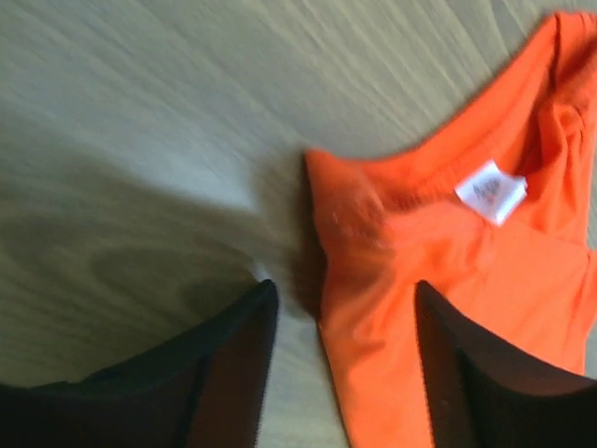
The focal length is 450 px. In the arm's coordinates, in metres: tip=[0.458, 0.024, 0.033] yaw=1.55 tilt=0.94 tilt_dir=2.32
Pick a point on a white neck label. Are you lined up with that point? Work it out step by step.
White neck label: pixel (491, 191)
Where the gripper would land if lowered vertically: (323, 275)
Gap right in the picture ≈ 0.092 m
Gap up in the picture ≈ 0.017 m
Picture right, in the arm's axes = (cos(yaw), sin(yaw)) = (cos(1.55), sin(1.55)) = (0.021, 1.000)
Picture up, in the arm's axes = (-sin(yaw), cos(yaw)) = (-1.000, 0.021)
Move = gap right × picture right + gap up × picture up = 0.092 × (0.021, 1.000) + 0.017 × (-1.000, 0.021) = (-0.015, 0.092) m
Target = tip + move = (0.458, 0.024) + (-0.015, 0.092) = (0.443, 0.116) m
Length of the move = √((-0.015)² + 0.092²) = 0.093 m
Lined up (within 0.02 m)? 0.093 ≥ 0.02, so no
